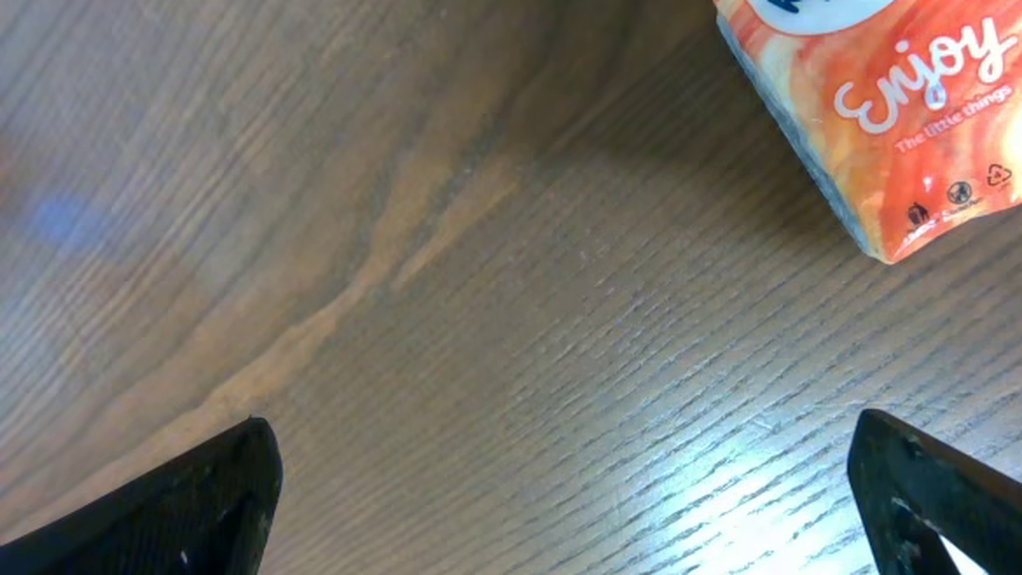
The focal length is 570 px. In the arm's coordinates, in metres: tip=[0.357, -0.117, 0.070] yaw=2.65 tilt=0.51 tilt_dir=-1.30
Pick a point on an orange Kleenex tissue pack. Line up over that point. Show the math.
Orange Kleenex tissue pack: pixel (921, 53)
Spot straight below the gripper: (652, 357)
Offset right in the image ≈ 0.060 m
Offset up in the image ≈ 0.074 m
Image right, in the arm's axes = (cos(yaw), sin(yaw)) = (cos(2.65), sin(2.65)) = (-0.882, 0.472)
Image up, in the arm's axes = (-sin(yaw), cos(yaw)) = (-0.472, -0.882)
Move = offset right × image right + offset up × image up = 0.060 × (-0.882, 0.472) + 0.074 × (-0.472, -0.882) = (-0.088, -0.037) m
Target = tip + move = (0.357, -0.117) + (-0.088, -0.037) = (0.269, -0.154) m
Distance to move = √((-0.088)² + (-0.037)²) = 0.095 m
Lined up before the move (within 0.02 m)? 0.095 ≥ 0.02, so no
